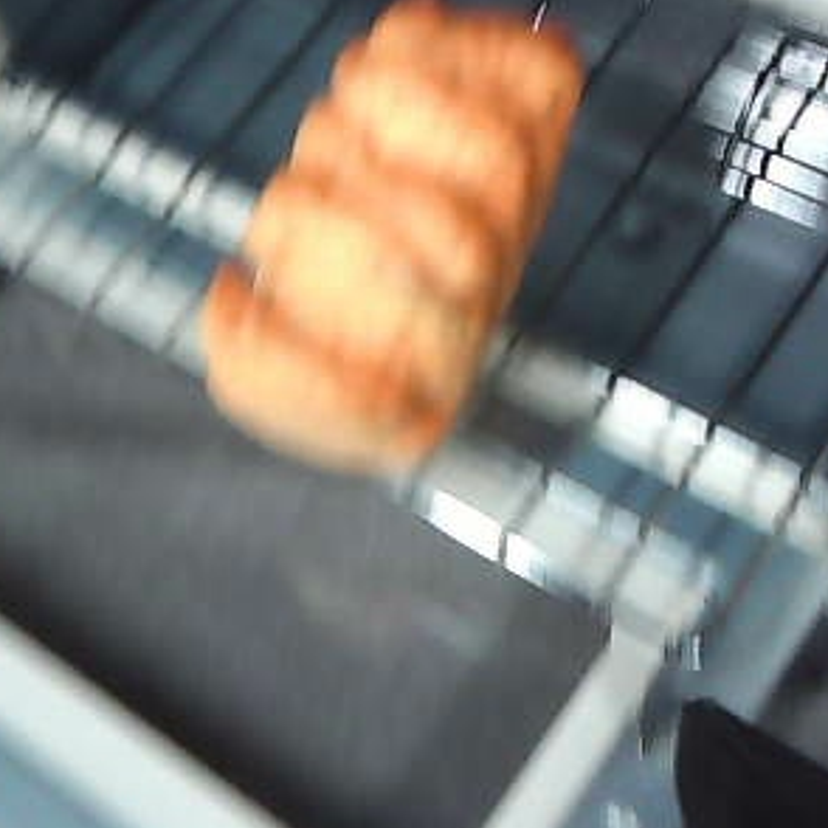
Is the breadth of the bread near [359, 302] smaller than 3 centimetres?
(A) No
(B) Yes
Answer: (A) No
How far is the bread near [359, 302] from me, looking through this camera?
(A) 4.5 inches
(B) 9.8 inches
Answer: (B) 9.8 inches
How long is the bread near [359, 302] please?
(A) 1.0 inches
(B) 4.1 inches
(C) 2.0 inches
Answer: (B) 4.1 inches
